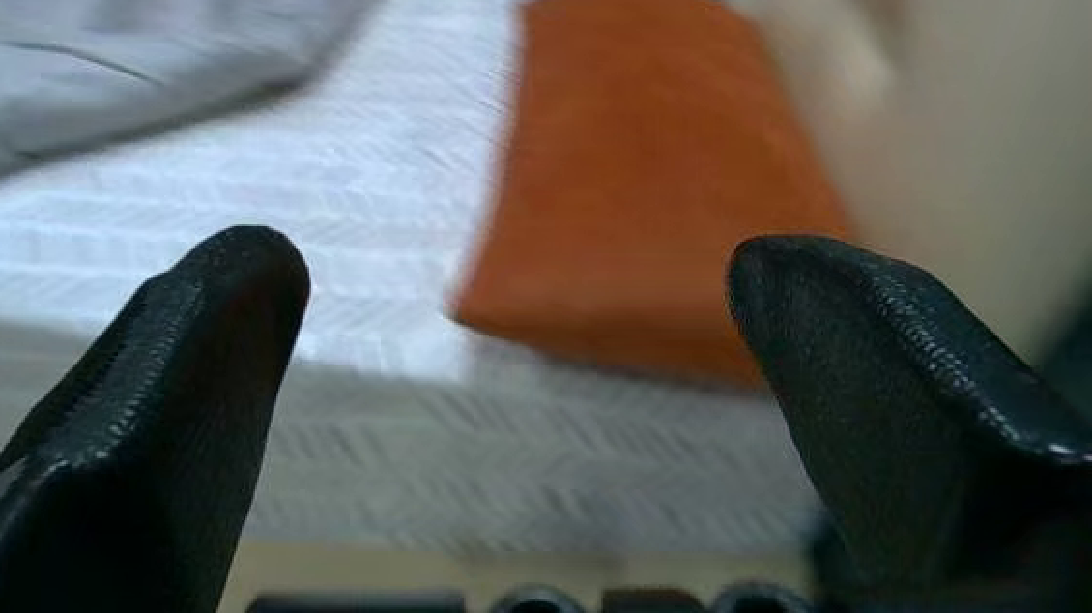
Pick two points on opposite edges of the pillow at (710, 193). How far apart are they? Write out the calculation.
True size ≈ 22.4 cm
Opposite edges: (507, 146), (848, 226)
Size in pixels = √((848 - 507)² + (226 - 146)²) = 350 px
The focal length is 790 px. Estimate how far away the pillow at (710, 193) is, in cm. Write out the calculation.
Depth = focal length × true size / size in pixels = 790 × 22.4 / 350 = 50.6 cm
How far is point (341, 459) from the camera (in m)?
0.51
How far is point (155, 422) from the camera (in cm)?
6.3
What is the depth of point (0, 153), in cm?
55.9
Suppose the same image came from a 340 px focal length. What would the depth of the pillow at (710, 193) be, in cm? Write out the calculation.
Depth = focal length × true size / size in pixels = 340 × 22.4 / 350 = 21.8 cm
